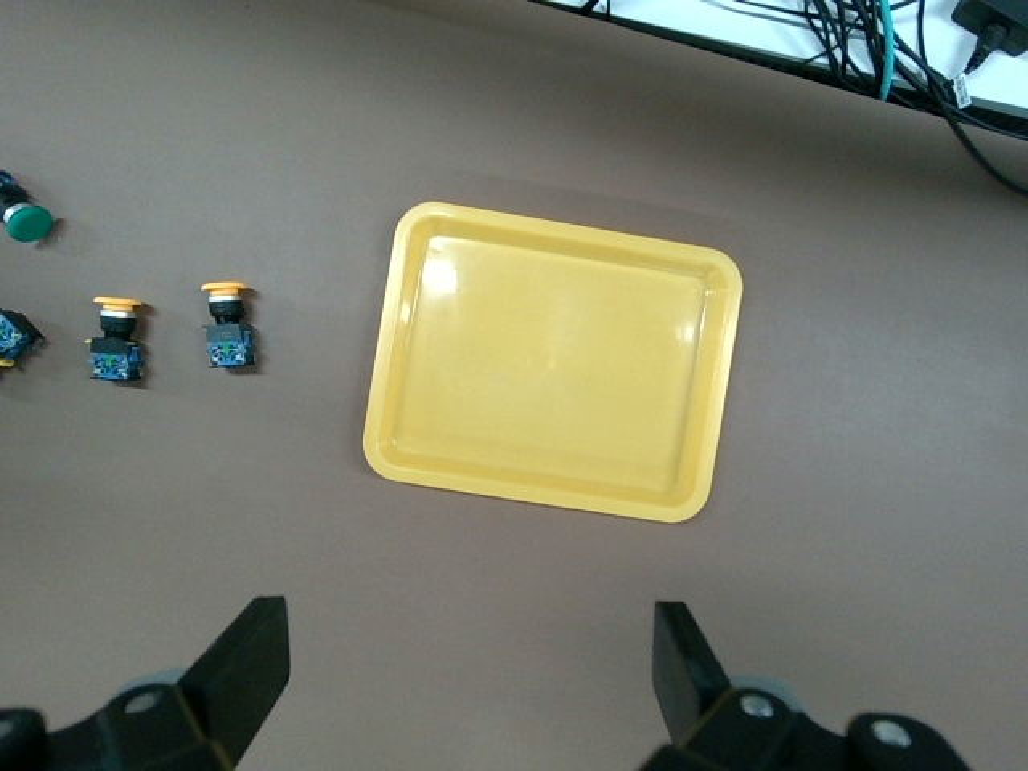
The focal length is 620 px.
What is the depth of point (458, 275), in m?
0.61
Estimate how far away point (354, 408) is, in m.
0.61
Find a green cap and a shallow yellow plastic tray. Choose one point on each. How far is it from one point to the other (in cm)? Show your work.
Green cap: at (29, 224), depth ~ 57.8 cm
Shallow yellow plastic tray: at (554, 357), depth ~ 61.3 cm
Gap across the image ~ 51.0 cm
Depth gap = 61.3 - 57.8 = 3.5 cm
Total distance = sqrt(gap across the image**2 + depth gap**2) = sqrt(51.0**2 + 3.5**2) = 51.1 cm
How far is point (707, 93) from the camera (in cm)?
61.3
